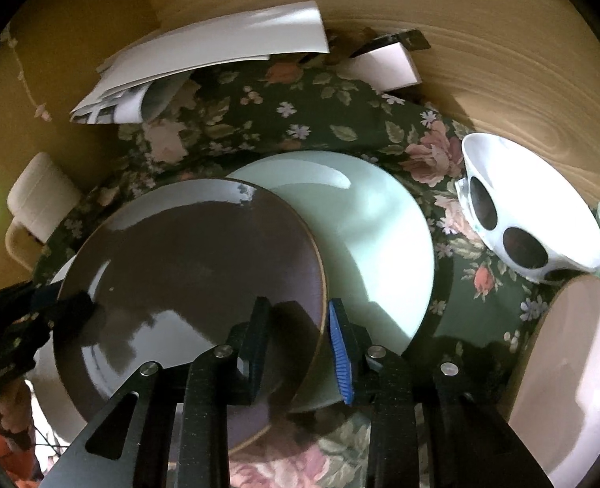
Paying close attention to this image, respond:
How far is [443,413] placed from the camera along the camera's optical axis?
0.153 ft

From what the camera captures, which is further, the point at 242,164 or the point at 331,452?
the point at 242,164

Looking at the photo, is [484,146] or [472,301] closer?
[472,301]

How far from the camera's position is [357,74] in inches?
5.44

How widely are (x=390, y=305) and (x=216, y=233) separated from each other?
12.1cm

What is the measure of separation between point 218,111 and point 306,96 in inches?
2.60

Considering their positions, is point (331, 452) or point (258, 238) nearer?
point (331, 452)

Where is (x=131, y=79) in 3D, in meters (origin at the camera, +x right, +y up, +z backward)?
(-0.103, 0.102, -0.097)

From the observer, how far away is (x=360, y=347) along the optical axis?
8.1 cm

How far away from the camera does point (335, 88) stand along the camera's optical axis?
0.435 feet

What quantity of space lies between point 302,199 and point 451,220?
0.114 m

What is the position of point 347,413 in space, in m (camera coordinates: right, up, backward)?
(0.025, -0.086, -0.101)

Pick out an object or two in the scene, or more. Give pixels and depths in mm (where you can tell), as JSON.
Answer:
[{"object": "brown plate", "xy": [193, 277], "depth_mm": 146}, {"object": "pinkish plate", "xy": [571, 364]}, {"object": "pale green plate", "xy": [374, 238], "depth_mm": 155}]

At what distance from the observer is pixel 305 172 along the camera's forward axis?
7.41 inches

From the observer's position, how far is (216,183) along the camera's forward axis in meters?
0.178

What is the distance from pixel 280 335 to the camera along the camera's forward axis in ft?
0.368

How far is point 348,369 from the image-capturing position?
0.235ft

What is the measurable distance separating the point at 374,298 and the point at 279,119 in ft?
0.432
